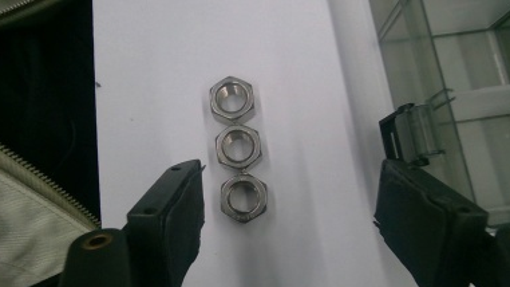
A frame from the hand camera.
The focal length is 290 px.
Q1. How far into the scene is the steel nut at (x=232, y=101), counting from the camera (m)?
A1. 0.149

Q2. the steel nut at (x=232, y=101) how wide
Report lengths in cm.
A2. 2.0

